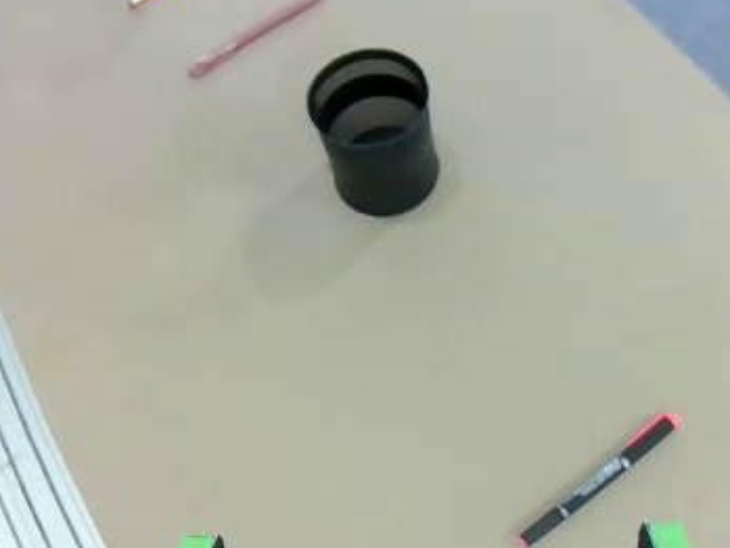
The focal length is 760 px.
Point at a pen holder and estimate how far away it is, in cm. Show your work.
Location: (371, 95)
Edge pixels: (361, 50), (384, 214)
Apparent span = √((384 - 361)² + (214 - 50)²) = 166 px
Physical span ≈ 12.1 cm
Distance from the camera = focal length × physical span / apparent span = 760 × 12.1 / 166 = 55.4 cm
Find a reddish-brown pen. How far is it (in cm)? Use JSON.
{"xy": [302, 5], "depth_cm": 64.8}
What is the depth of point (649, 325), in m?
0.52
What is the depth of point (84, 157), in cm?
61.8
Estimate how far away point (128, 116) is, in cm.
62.8
